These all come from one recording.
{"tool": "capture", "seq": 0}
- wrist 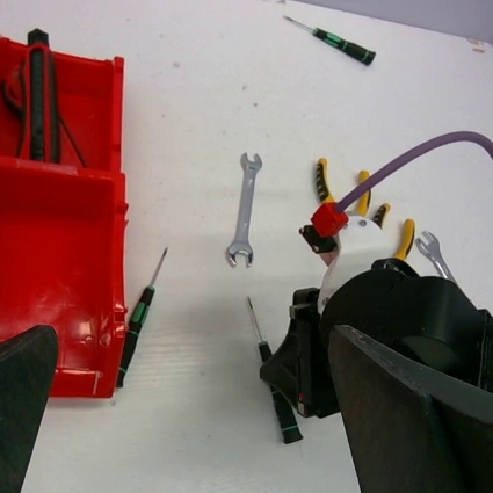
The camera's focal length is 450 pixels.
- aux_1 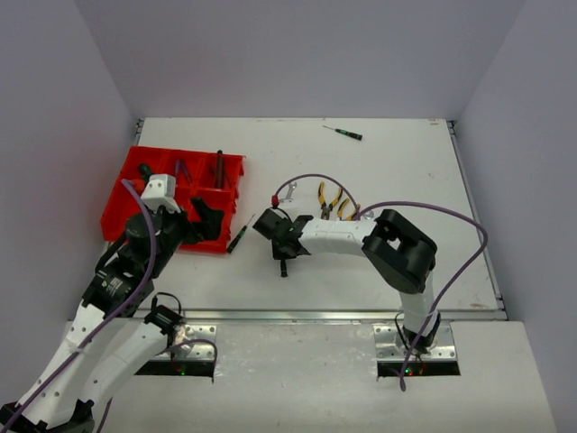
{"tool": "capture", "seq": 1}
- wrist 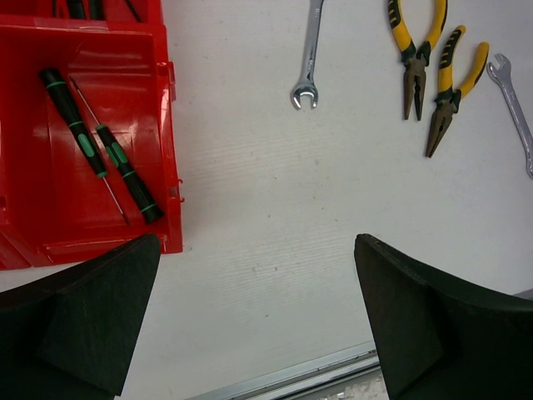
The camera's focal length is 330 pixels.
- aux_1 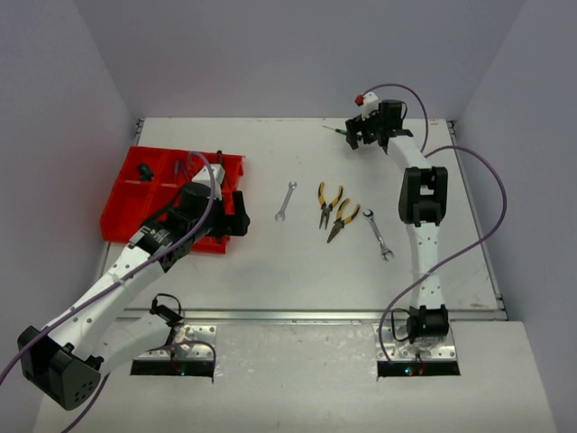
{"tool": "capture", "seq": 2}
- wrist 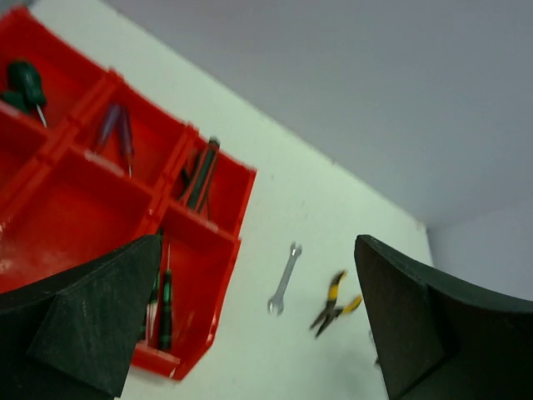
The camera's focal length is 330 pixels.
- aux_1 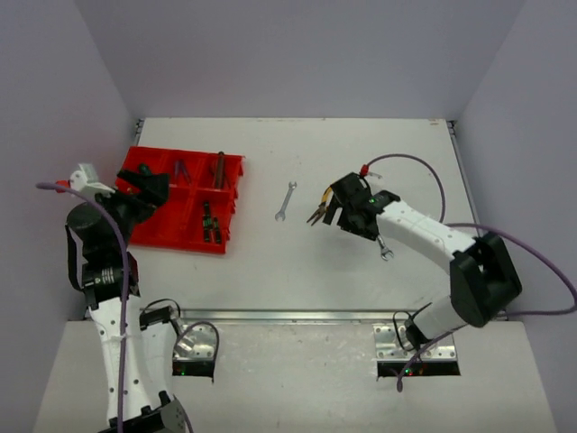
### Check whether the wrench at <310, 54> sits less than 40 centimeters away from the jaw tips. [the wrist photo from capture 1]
Yes

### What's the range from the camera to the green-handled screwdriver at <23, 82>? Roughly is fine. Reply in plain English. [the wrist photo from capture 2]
I'd estimate 39 centimeters.

